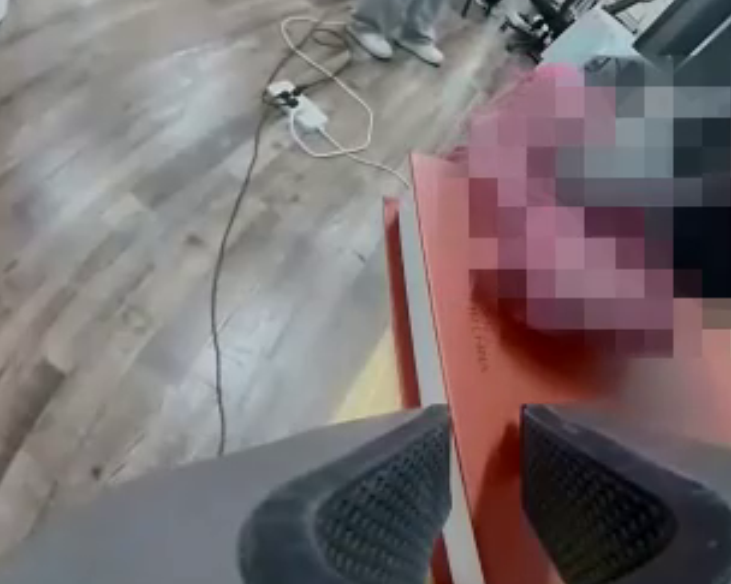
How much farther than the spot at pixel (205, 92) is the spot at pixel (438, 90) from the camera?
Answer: Something like 49.7 cm.
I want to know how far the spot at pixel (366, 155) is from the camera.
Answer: I'd say 123.2 cm.
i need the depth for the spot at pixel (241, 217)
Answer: About 98.1 cm from the camera.
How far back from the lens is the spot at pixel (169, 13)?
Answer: Approximately 116.5 cm.
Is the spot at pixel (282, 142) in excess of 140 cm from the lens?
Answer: no
